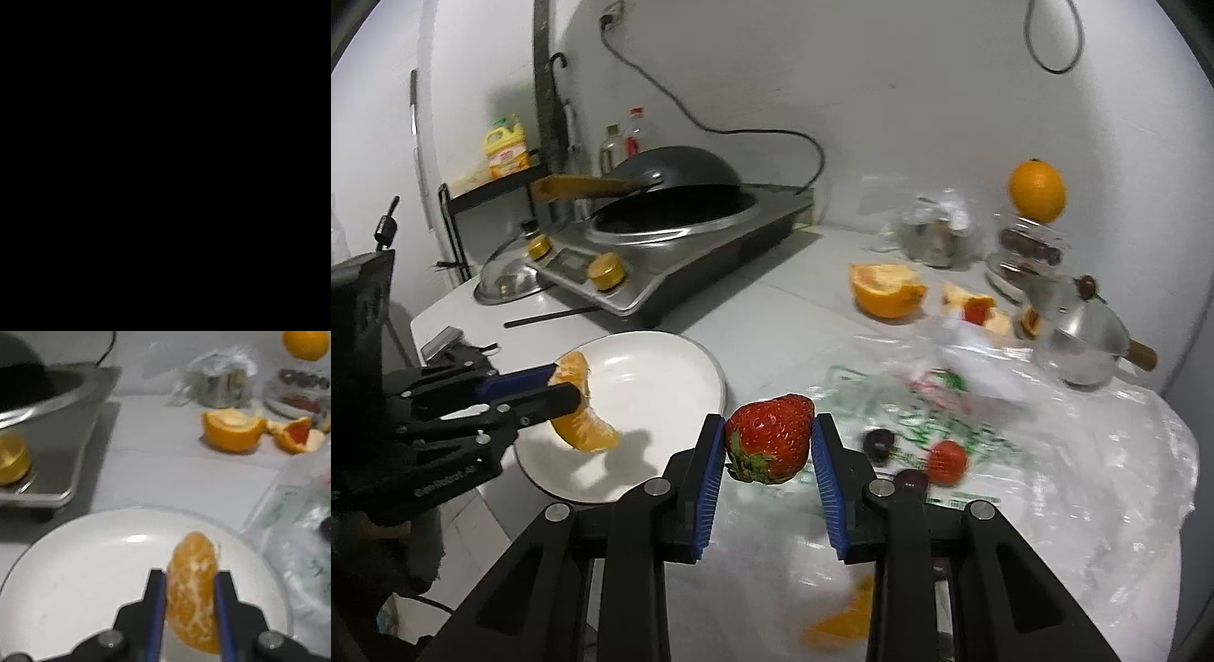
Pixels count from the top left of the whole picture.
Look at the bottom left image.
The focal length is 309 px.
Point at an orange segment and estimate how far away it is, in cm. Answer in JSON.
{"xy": [192, 592], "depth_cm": 11.4}
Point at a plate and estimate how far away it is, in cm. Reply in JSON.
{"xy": [69, 582], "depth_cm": 21.1}
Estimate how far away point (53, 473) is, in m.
0.220
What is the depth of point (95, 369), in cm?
47.7
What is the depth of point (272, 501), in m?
0.272
